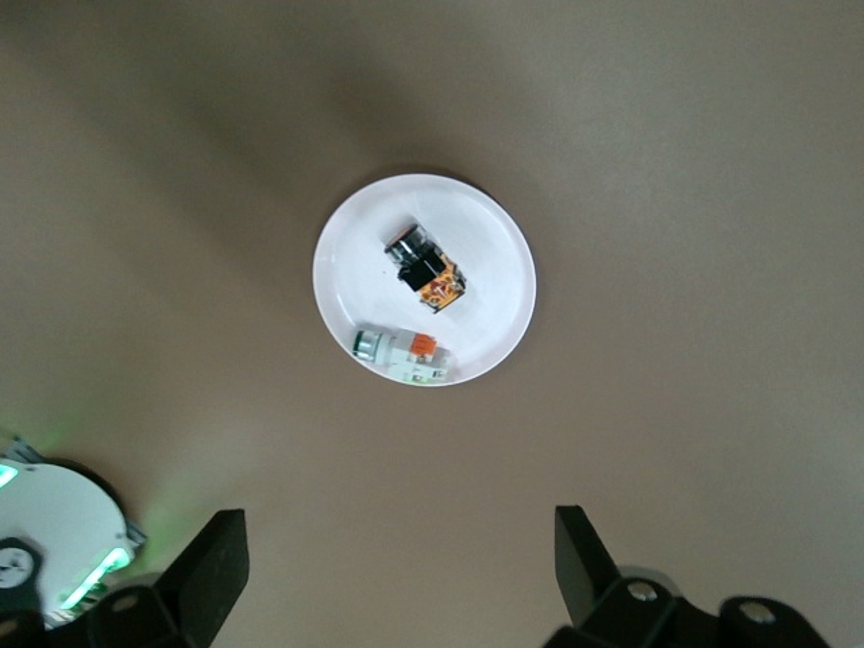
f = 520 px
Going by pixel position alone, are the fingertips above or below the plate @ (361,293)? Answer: below
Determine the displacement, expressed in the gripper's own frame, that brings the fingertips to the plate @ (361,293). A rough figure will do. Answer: left by 5 cm, up by 5 cm, forward by 30 cm
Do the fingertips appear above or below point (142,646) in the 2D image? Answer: above
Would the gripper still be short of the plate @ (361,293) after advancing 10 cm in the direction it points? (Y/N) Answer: Y
